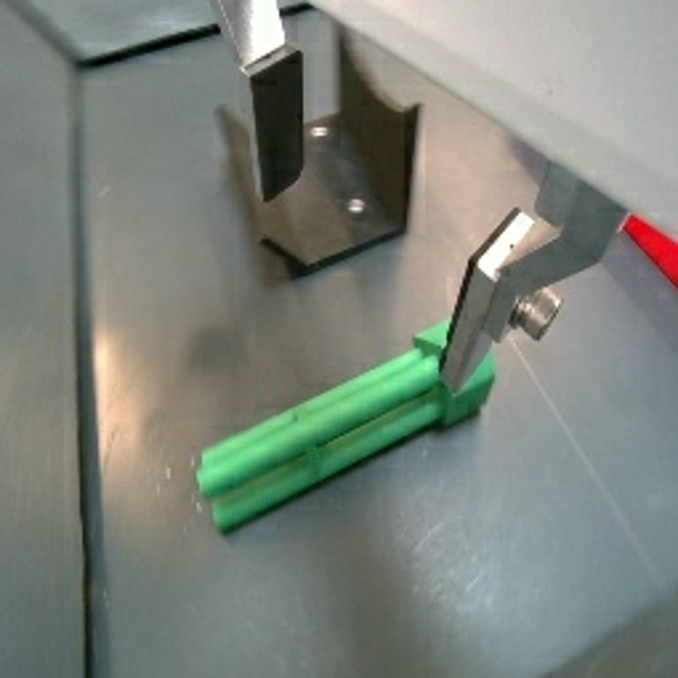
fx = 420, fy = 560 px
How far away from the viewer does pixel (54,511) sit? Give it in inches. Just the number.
7.6
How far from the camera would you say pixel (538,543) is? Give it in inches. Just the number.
7.9
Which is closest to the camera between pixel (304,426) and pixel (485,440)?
pixel (304,426)
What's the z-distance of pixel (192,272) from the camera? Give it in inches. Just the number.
11.3
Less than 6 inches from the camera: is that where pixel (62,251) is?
nope
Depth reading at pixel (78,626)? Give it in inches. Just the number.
7.0
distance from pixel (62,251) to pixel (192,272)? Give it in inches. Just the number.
3.5
